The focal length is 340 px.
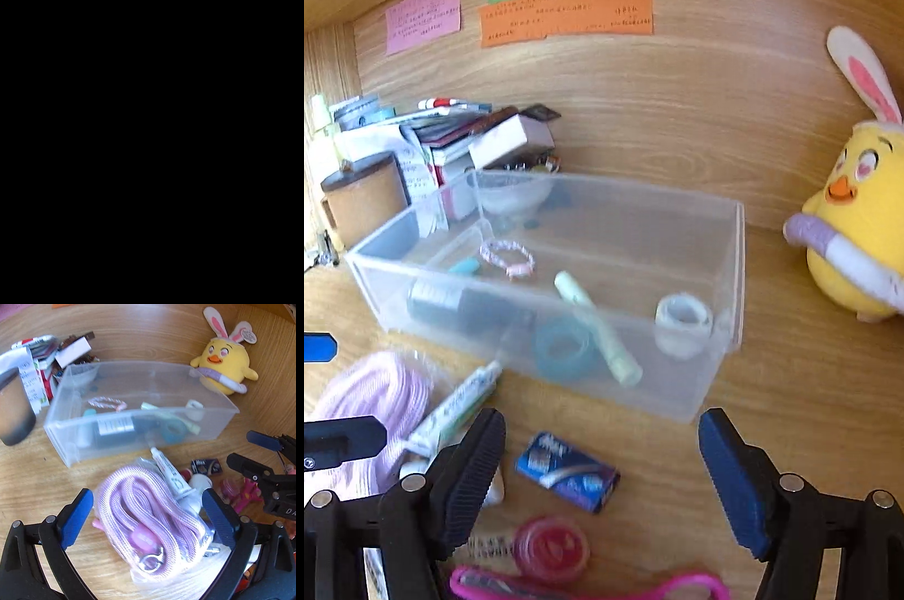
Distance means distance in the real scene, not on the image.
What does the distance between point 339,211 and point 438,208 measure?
0.125 m

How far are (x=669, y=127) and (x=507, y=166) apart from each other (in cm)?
18.6

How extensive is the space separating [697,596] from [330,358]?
25.1 cm

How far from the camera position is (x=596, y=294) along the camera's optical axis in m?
0.276

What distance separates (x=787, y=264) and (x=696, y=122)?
17.9 cm

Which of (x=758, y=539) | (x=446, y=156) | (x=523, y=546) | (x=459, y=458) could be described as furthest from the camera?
(x=446, y=156)

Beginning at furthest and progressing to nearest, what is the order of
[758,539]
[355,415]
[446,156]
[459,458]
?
[446,156] → [355,415] → [459,458] → [758,539]

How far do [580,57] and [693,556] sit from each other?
0.443 m

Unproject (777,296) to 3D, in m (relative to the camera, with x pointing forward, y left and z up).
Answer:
(0.274, -0.153, 0.005)

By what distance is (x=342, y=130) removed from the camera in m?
0.321

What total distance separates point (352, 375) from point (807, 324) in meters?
0.341

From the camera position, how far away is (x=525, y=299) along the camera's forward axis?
0.159 m

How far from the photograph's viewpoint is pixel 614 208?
0.289 metres

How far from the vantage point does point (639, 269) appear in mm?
301

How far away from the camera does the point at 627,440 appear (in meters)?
0.178

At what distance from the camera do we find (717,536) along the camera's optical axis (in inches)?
5.18

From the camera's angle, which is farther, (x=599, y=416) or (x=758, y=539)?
(x=599, y=416)

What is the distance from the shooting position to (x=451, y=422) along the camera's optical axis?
0.157 metres

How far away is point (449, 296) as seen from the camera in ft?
0.598

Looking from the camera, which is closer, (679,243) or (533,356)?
(533,356)

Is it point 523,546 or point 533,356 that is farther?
point 533,356

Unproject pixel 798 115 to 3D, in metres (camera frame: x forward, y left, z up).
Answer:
(0.277, -0.203, 0.199)

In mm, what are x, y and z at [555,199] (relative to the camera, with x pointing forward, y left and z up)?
(303, 44, 93)
